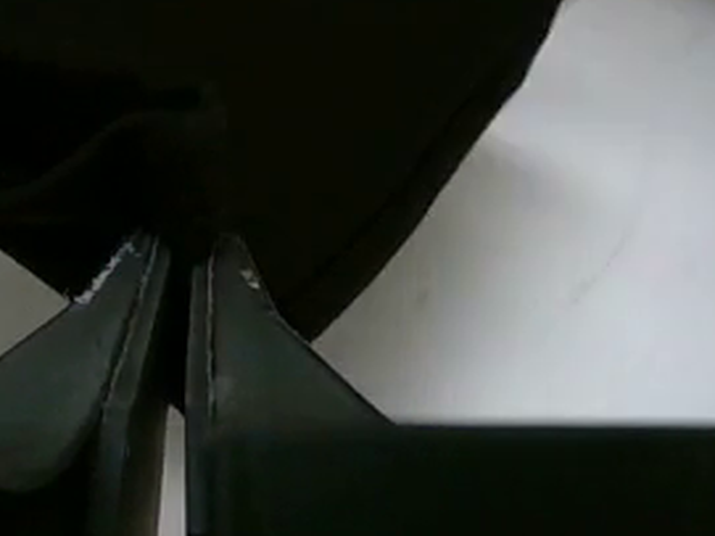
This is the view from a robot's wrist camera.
Looking through the camera, the point at (x=441, y=452) is about 0.04 m away.
The camera is separated from the point at (x=705, y=67) by 0.53 m.
The z-distance from the camera to the point at (x=705, y=481) is 0.04 m.
